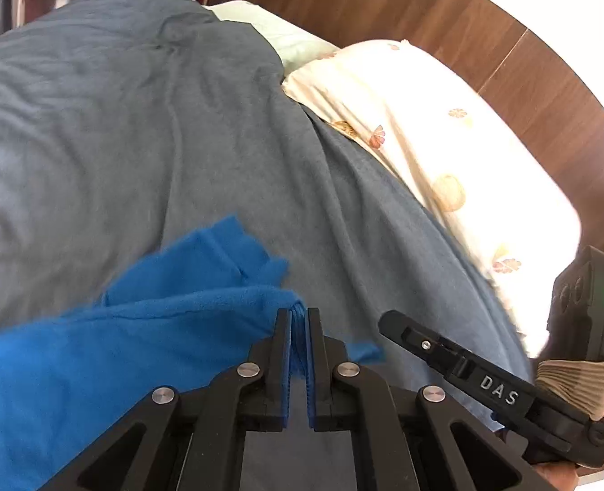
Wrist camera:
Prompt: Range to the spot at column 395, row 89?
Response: about 0.381 m

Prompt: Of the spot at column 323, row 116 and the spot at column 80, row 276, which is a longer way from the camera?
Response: the spot at column 323, row 116

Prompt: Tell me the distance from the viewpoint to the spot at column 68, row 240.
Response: about 0.209 m

